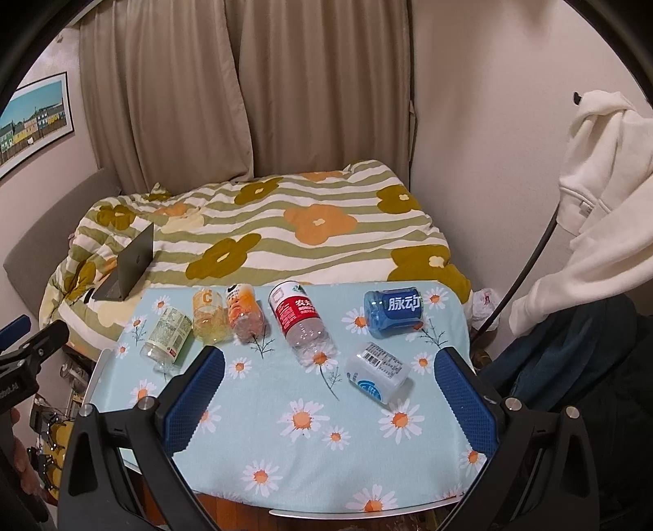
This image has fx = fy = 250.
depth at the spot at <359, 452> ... 26.6 cm
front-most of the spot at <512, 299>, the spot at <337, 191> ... the spot at <512, 299>
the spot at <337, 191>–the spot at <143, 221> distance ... 99.9 cm
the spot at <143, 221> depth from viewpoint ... 98.5 cm
